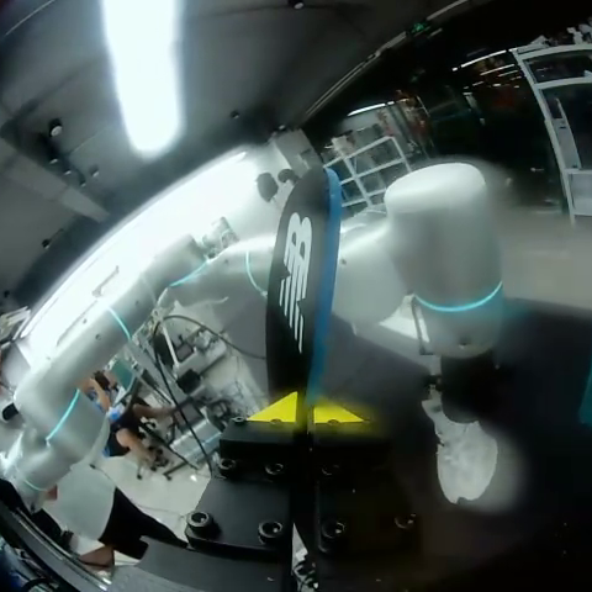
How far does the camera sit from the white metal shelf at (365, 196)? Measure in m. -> 4.109 m
